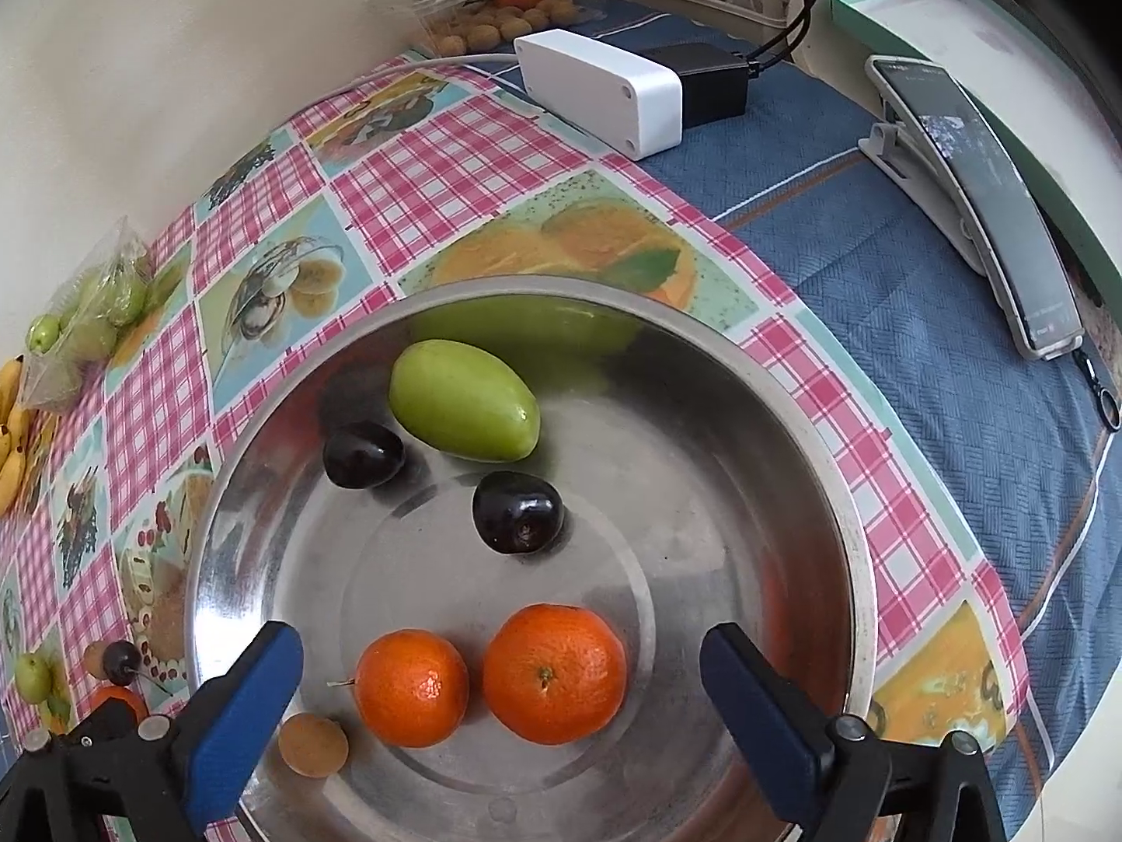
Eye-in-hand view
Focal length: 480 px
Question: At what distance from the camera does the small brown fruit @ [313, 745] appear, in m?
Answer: 0.143 m

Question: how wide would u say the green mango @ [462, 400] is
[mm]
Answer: 35 mm

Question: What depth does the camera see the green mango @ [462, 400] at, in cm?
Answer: 14.3 cm

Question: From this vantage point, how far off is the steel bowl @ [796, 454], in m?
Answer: 0.108 m

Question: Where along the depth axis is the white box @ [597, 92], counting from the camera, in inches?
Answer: 6.6 in

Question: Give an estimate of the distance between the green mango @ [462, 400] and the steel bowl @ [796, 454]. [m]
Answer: 0.098 m

